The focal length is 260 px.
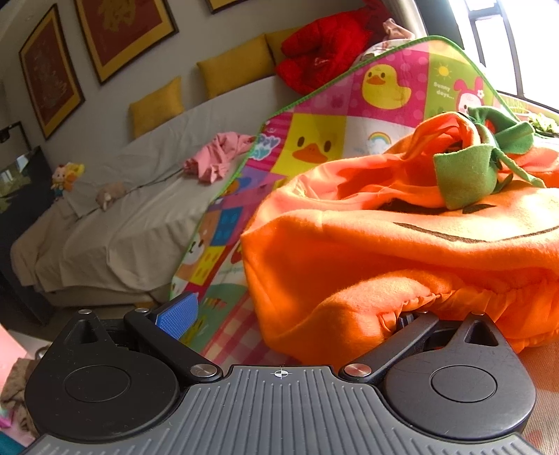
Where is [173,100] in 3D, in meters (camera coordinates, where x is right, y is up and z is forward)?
(-0.589, 0.726, 1.240)

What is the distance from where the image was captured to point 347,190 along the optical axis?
237mm

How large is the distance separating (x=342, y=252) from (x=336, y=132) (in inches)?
21.21

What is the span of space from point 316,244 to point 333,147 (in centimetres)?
53.0

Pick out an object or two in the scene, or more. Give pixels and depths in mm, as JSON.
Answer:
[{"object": "red jacket", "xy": [321, 49], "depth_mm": 839}, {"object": "orange fleece pumpkin costume", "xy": [402, 252], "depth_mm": 120}, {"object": "colourful cartoon play mat", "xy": [314, 140], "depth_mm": 658}, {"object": "pink garment", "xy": [217, 158], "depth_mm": 901}, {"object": "beige covered sofa", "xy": [122, 228], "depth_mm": 877}]

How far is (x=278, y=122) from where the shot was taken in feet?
2.374

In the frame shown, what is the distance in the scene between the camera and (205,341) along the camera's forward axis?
0.222 meters

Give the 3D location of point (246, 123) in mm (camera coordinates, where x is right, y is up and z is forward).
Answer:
(-152, 495, 1124)

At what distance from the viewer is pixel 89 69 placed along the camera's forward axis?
3.843 ft

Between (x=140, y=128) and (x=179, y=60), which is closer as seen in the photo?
(x=179, y=60)

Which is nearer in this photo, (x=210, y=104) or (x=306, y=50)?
(x=306, y=50)

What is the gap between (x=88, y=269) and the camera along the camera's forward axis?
94.2 cm

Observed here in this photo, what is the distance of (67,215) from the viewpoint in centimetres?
145.6

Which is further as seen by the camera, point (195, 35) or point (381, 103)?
point (195, 35)

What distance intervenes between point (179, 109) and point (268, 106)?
1.796 ft

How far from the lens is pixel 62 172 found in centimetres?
145.7

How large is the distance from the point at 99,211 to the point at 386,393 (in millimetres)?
1545

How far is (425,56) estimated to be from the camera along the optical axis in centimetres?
41.8
